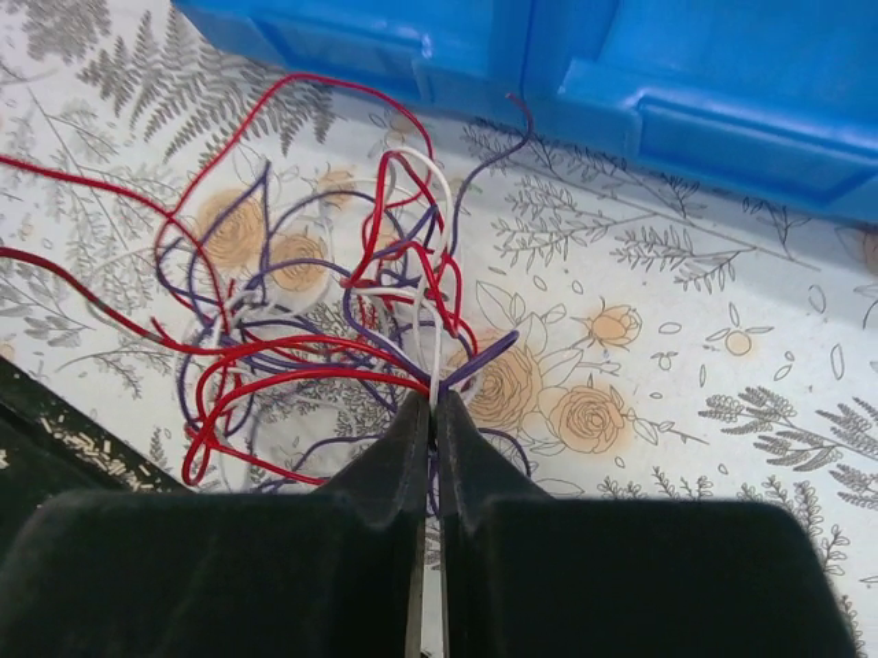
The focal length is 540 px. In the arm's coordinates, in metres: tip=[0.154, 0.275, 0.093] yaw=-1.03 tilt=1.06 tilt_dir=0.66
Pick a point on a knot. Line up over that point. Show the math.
Knot: pixel (351, 283)
Going straight down, the gripper lands at: (477, 413)
Error right in the image: about -0.051 m
Error up in the image: about 0.054 m
Image right, in the arm's axes = (cos(yaw), sin(yaw)) = (cos(-1.03), sin(-1.03)) = (0.515, -0.857)
Image up, in the arm's axes = (-sin(yaw), cos(yaw)) = (0.857, 0.515)
Move = error right * image right + error up * image up = -0.051 * (0.515, -0.857) + 0.054 * (0.857, 0.515) = (0.020, 0.072) m
Target = tip + move = (0.154, 0.275) + (0.020, 0.072) = (0.174, 0.347) m
Length of the move = sqrt(0.020^2 + 0.072^2) = 0.075 m
Lined up before moving (within 0.02 m)? 0.075 >= 0.02, so no
